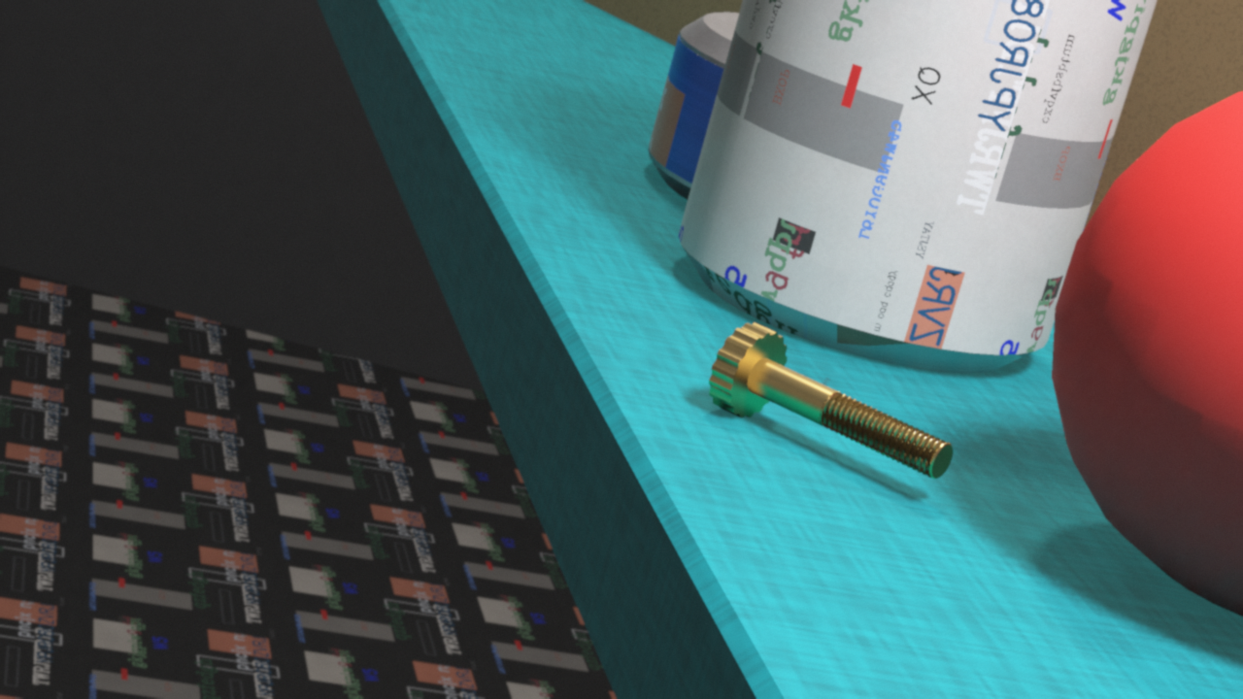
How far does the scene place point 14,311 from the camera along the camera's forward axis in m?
3.22

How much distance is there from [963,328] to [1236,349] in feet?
0.39

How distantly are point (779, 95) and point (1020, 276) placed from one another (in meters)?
0.05

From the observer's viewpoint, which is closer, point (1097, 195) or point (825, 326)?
point (825, 326)

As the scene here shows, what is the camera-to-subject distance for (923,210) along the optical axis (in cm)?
43.5

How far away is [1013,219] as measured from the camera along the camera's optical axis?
1.442ft

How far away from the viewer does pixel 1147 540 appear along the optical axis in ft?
1.15

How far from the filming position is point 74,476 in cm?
274.3

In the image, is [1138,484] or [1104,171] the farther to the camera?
[1104,171]

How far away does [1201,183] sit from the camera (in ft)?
1.12

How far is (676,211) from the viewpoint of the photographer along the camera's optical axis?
522mm

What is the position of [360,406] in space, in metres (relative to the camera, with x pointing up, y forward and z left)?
(-0.072, 3.214, 0.332)

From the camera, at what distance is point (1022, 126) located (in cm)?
43.3

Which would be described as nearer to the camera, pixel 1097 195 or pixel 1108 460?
pixel 1108 460

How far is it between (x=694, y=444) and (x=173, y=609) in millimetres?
2169

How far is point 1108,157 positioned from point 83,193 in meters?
2.88

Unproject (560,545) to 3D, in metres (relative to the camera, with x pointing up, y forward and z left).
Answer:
(-0.030, 0.393, 0.009)

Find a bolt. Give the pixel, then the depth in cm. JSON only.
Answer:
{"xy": [767, 381], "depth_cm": 38.8}
